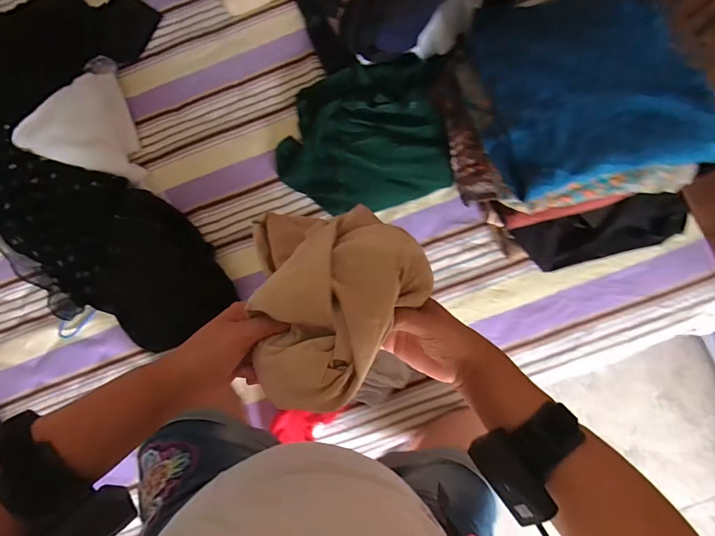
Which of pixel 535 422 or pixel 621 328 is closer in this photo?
pixel 535 422

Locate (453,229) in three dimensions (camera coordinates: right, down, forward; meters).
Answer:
(0.198, -0.080, 0.782)

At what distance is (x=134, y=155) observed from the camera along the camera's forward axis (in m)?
0.827

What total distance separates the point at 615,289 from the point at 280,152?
28.64 inches

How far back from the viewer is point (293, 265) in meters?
0.312

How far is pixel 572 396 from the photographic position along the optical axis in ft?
3.603

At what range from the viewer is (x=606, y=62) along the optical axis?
56.9cm

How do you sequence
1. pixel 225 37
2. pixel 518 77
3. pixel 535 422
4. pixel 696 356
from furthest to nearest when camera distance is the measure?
pixel 696 356 > pixel 225 37 > pixel 518 77 > pixel 535 422

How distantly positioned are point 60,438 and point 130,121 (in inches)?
30.96

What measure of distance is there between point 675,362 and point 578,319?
61.6 centimetres

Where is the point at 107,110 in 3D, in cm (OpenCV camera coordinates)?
(-54.4, -34.3, 82.6)

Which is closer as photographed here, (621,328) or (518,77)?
(518,77)

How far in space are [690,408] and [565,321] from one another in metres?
0.707

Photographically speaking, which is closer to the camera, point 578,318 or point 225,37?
point 578,318

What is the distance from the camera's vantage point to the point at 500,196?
0.610 meters

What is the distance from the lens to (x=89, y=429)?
11.22 inches

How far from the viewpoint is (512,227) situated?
27.23 inches

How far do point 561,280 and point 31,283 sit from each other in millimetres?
1109

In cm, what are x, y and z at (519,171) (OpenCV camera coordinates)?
(24.7, -14.6, 57.6)

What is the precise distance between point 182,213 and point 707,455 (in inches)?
59.66

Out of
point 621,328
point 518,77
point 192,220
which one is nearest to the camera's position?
point 518,77

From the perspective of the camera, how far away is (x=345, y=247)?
1.004ft

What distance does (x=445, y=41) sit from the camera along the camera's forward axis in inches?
29.74
